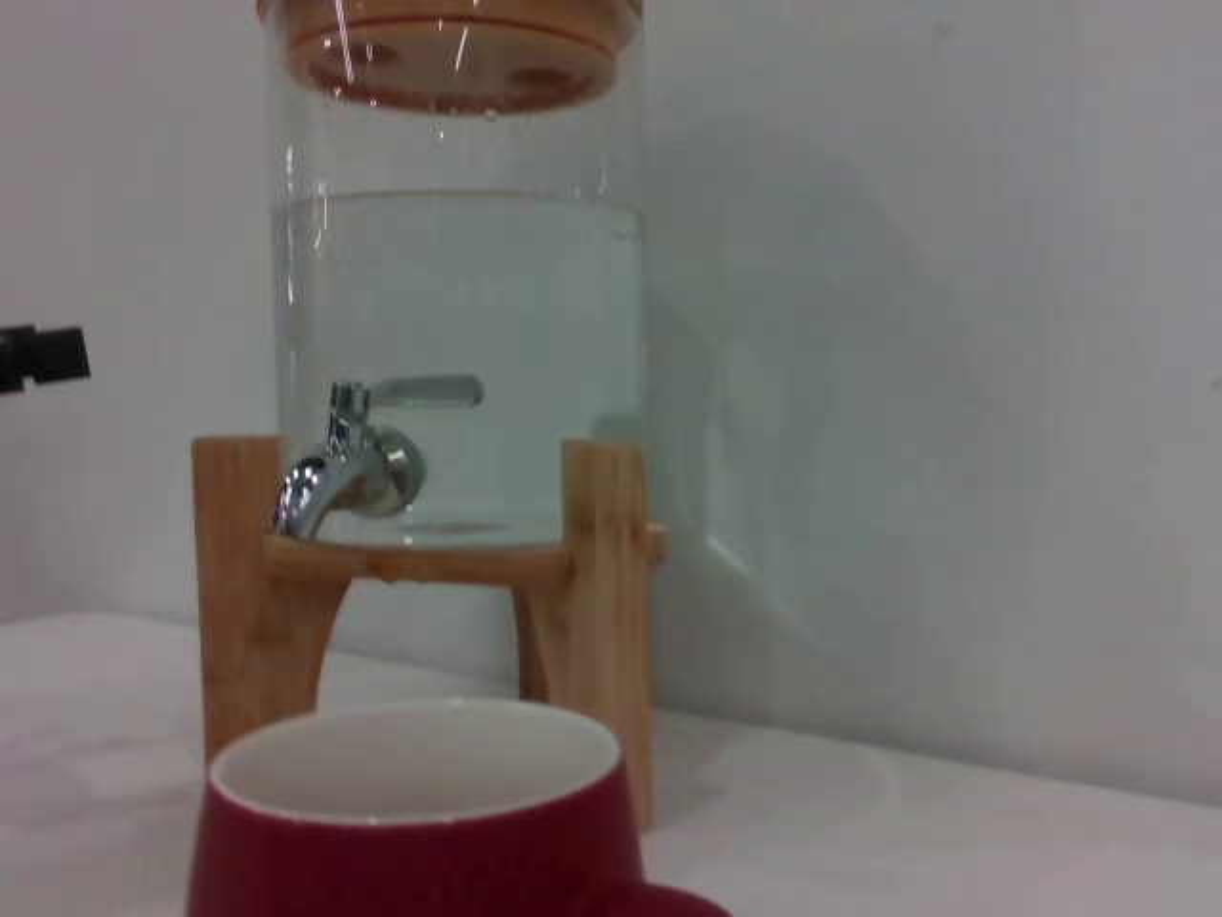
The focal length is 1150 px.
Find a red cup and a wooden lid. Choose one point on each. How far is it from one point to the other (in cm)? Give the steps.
Red cup: pixel (346, 839), depth: about 19.8 cm
Wooden lid: pixel (422, 56), depth: about 41.8 cm
Offset across the image: about 21.2 cm
Depth offset = 41.8 - 19.8 = 22.0 cm
Total distance = sqrt(offset across the image^2 + depth offset^2) = sqrt(21.2^2 + 22.0^2) = 30.6 cm
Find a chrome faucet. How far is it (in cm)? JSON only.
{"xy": [367, 472], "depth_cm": 40.4}
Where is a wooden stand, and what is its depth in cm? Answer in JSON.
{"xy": [273, 591], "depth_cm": 47.3}
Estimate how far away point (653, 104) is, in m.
0.567
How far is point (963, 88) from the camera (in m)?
0.483
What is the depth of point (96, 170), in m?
0.829
